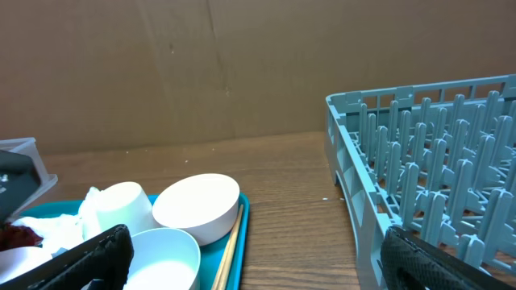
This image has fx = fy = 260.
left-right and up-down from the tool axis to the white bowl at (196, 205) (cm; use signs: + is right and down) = -8.1, 14.9
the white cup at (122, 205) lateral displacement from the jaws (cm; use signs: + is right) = -15.9
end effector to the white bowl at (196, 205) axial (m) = 0.212
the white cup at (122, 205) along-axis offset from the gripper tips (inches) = 7.0
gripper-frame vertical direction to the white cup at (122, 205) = down
